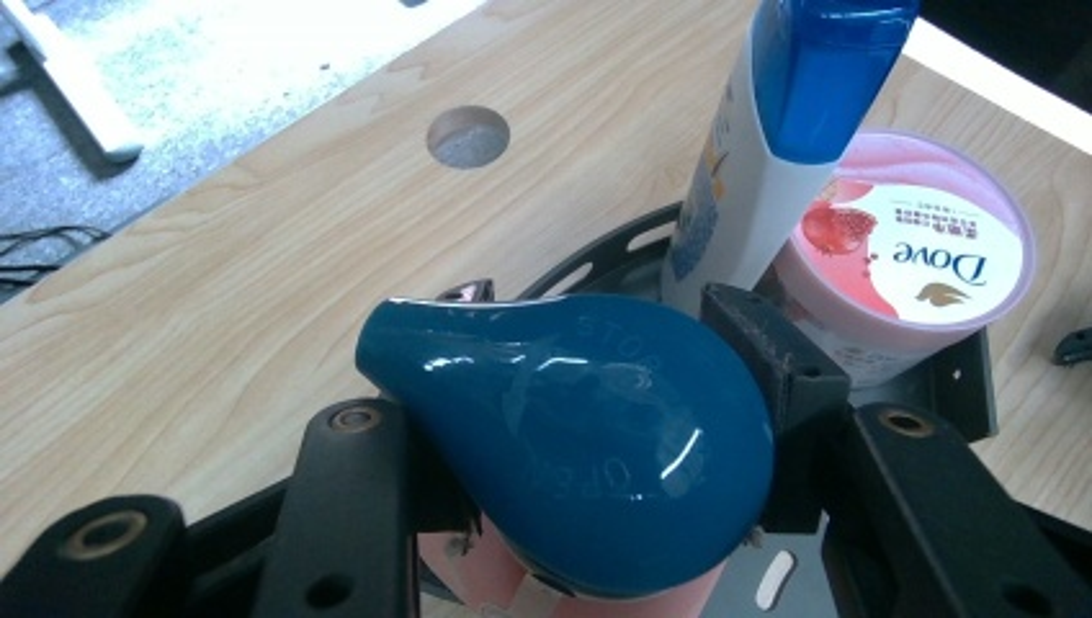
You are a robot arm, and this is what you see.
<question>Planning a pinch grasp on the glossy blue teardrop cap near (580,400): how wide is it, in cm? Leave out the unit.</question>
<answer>4.6</answer>
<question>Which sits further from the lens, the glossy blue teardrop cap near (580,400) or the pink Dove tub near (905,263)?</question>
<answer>pink Dove tub</answer>
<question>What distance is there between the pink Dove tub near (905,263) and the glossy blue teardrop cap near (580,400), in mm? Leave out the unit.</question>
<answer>192</answer>
